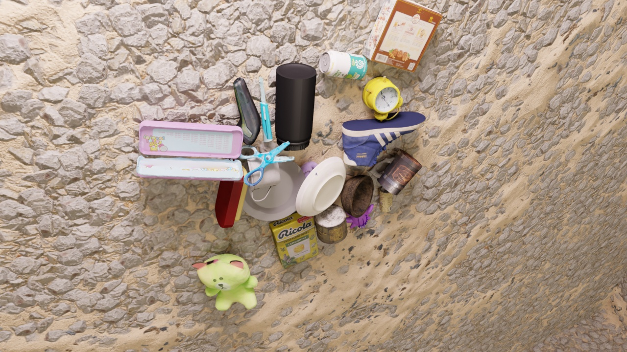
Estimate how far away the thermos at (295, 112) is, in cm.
100.2
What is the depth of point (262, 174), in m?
1.02
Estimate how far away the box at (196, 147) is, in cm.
92.6
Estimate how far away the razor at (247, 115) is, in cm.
97.2
